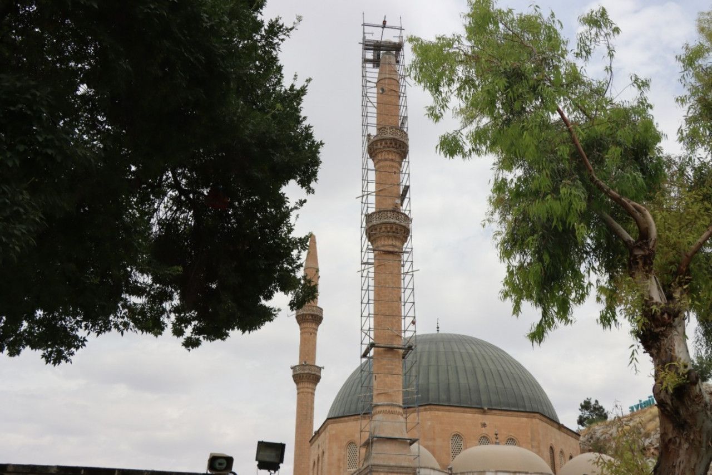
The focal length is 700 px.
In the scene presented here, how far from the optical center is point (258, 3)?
38.5ft

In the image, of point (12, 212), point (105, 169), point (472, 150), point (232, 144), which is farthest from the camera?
point (472, 150)

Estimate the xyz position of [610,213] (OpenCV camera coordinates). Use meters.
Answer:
(4.66, -0.44, 12.74)

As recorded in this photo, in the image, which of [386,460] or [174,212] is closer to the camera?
[174,212]

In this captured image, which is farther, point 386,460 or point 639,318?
point 386,460

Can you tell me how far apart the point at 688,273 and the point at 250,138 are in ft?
24.9

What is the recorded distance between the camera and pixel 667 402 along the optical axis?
9867 mm

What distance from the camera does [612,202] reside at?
41.2 ft

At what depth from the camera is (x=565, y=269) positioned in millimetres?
12625

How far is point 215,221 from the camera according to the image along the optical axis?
12.2 meters

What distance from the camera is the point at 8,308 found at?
924 centimetres

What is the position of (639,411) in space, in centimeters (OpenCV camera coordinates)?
(1803, 1104, 4431)

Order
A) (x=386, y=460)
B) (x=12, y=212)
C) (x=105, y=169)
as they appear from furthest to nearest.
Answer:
(x=386, y=460), (x=105, y=169), (x=12, y=212)

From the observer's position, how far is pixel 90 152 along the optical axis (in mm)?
8375

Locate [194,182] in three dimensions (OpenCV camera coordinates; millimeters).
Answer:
(-2790, -951, 12023)

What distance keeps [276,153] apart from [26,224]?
467cm

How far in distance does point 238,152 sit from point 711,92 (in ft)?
26.9

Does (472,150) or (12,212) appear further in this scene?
(472,150)

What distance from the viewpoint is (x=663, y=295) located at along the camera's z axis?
10812mm

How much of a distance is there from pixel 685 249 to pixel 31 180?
9.66m

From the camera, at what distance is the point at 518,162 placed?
42.1ft

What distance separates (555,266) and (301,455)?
2625cm

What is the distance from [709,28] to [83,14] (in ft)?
35.2
